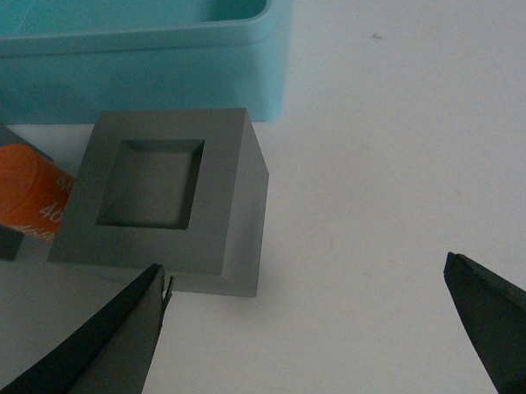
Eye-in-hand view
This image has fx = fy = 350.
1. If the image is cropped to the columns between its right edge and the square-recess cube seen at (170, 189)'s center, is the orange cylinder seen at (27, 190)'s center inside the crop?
No
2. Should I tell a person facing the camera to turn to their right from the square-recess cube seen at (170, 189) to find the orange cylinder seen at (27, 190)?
Yes
